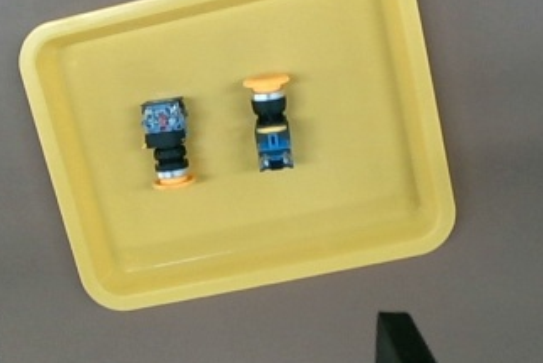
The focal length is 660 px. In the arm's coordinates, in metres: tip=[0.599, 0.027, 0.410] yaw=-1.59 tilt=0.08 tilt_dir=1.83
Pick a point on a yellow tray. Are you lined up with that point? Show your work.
Yellow tray: pixel (402, 71)
Spot straight below the gripper: (257, 98)
Offset right in the image ~ 0.122 m
Offset up in the image ~ 0.020 m
Image right, in the arm's axes = (cos(yaw), sin(yaw)) = (cos(-1.59), sin(-1.59)) = (-0.019, -1.000)
Image up, in the arm's axes = (-sin(yaw), cos(yaw)) = (1.000, -0.019)
Move = offset right * image right + offset up * image up = 0.122 * (-0.019, -1.000) + 0.020 * (1.000, -0.019) = (0.018, -0.122) m
Target = tip + move = (0.599, 0.027) + (0.018, -0.122) = (0.617, -0.095) m
Length of the move = sqrt(0.018**2 + (-0.122)**2) = 0.123 m
Lined up (within 0.02 m)? 0.123 >= 0.02, so no
